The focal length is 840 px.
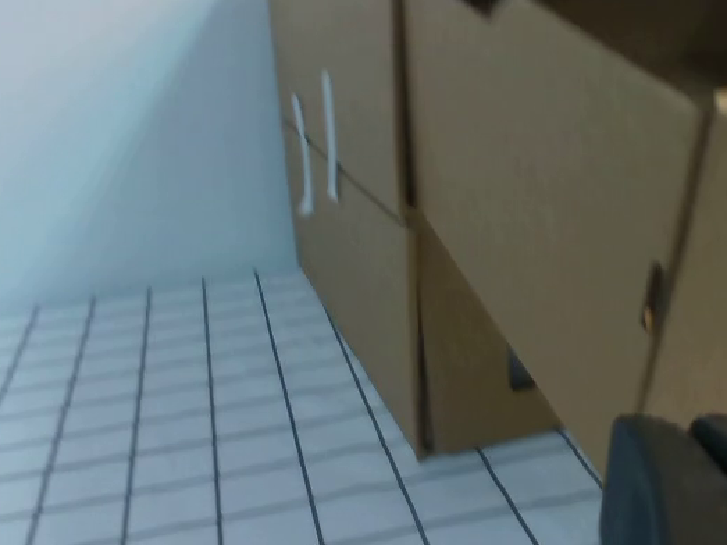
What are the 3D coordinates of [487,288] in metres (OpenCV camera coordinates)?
(0.041, 0.005, 0.280)

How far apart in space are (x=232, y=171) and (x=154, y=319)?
11.4cm

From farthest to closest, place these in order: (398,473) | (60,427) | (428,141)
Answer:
(60,427)
(398,473)
(428,141)

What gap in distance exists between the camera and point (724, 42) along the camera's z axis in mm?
472

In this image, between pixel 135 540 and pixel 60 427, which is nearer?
pixel 135 540

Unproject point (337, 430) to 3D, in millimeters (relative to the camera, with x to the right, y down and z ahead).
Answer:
(-13, 76, 405)

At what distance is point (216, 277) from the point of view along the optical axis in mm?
612

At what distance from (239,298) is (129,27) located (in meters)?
0.186

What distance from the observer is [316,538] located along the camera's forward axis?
33.0 centimetres

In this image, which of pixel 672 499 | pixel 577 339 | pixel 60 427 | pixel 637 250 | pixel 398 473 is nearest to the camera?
pixel 672 499

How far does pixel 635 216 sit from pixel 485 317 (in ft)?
0.568

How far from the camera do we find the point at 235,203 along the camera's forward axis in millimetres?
596

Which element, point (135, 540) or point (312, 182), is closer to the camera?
point (135, 540)

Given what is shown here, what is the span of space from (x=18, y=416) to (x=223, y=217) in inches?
8.09

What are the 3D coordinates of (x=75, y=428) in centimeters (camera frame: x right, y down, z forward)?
(-14.7, 8.0, 43.2)

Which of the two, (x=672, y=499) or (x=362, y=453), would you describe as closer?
(x=672, y=499)

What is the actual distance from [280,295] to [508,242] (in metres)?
0.338

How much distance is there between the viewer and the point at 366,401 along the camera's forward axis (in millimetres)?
430

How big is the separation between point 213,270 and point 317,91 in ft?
0.685

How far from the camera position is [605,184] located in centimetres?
19.3

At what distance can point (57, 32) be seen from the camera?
52.6cm

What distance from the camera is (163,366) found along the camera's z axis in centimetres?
49.1

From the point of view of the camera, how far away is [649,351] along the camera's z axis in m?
0.189
